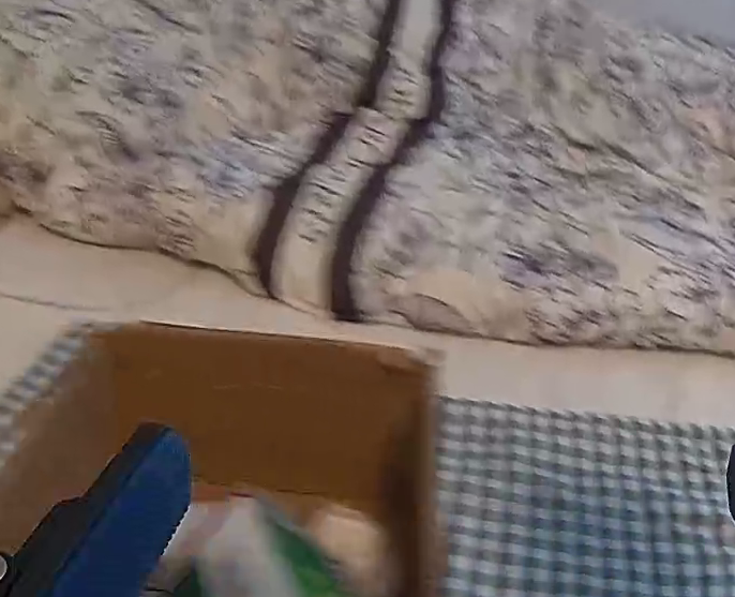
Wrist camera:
Range to point (x=612, y=497)? Measure in m. 0.480 meters
I'd like the distance from the camera to point (x=29, y=214). Measure in m. 0.833 meters
Is the distance from the camera to point (x=298, y=594) greater than the distance to point (x=648, y=247)? No
